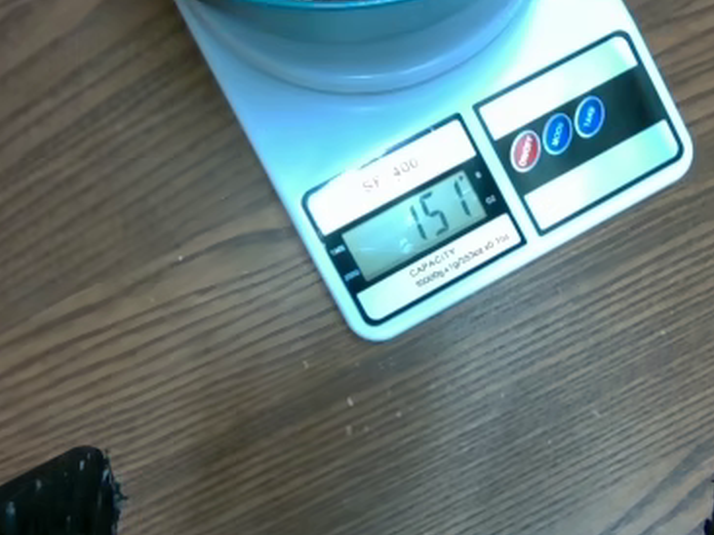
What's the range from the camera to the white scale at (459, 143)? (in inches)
Around 9.3 inches.
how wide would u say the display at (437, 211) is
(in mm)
Around 20 millimeters, I'd say.
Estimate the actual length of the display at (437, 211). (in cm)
Estimated 5.1 centimeters.
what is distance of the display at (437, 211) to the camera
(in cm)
Roughly 23.8 centimeters from the viewpoint.
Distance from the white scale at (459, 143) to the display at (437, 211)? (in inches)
Around 1.1 inches.
